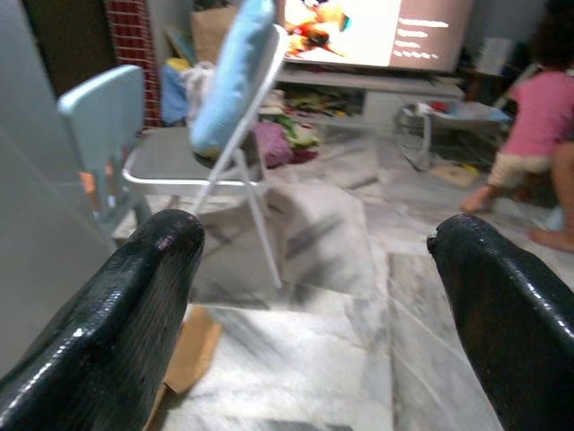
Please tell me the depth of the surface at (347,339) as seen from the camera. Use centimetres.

102.6 centimetres

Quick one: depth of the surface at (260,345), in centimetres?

99.5 centimetres

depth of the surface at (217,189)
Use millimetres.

943 millimetres

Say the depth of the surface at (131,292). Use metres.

0.064 metres

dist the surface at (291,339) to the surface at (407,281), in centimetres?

47.2 centimetres

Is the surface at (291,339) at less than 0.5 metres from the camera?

no

